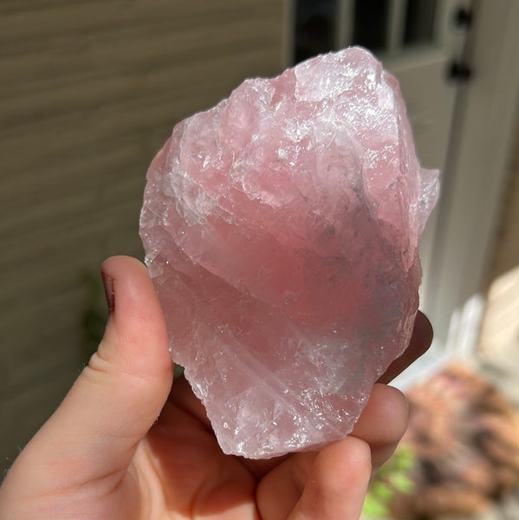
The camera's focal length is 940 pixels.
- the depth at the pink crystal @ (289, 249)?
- 0.252 m
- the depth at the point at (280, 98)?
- 0.261 m
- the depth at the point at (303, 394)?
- 0.257 m
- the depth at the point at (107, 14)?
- 0.362 m
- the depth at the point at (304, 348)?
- 0.256 m
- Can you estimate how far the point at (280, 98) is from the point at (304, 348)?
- 0.070 m
